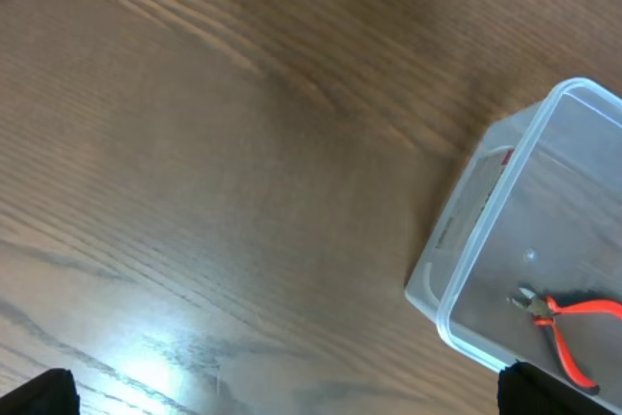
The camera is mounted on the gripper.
the container at <594, 207> distance along gripper axis: 28.6 cm
lateral move to align with the container at <594, 207>: 24.6 cm right
the pliers at <539, 307> lateral offset: 19.8 cm right
